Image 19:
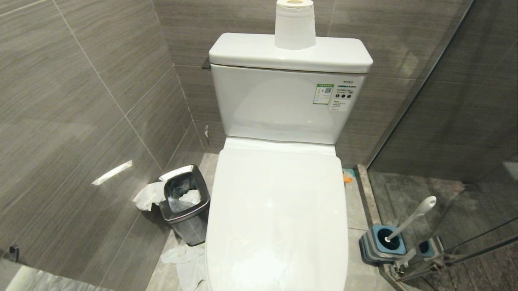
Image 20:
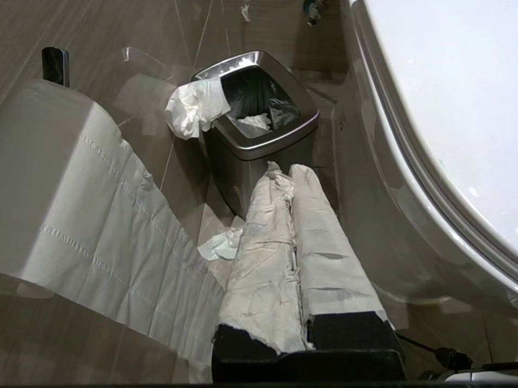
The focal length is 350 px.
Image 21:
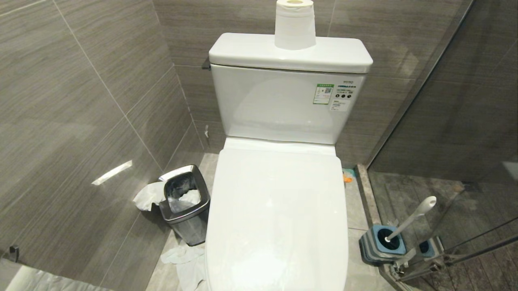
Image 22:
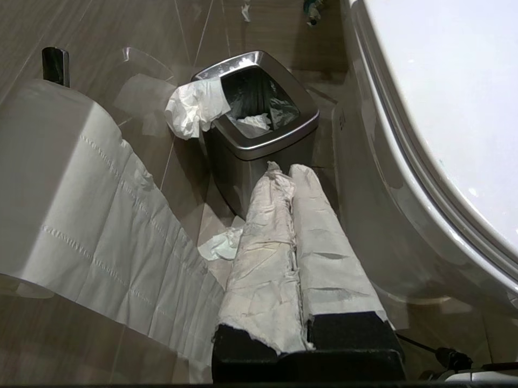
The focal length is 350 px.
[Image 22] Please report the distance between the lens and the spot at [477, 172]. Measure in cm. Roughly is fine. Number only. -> 35
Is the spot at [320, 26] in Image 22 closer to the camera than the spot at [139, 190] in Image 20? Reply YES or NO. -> NO.
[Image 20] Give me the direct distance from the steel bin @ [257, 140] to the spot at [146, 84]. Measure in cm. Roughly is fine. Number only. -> 19
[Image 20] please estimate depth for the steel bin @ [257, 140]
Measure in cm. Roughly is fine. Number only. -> 58
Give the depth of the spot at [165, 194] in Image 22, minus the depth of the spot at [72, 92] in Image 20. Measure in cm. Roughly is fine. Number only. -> 40
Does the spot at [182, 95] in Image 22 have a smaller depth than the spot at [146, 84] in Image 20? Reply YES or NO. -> NO.
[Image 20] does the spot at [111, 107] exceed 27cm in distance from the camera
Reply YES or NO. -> YES.
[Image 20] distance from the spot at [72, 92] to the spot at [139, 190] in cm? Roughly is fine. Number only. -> 8
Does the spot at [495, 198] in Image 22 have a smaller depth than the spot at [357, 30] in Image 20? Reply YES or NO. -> YES.
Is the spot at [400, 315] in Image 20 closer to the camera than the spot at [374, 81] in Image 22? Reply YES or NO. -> NO.
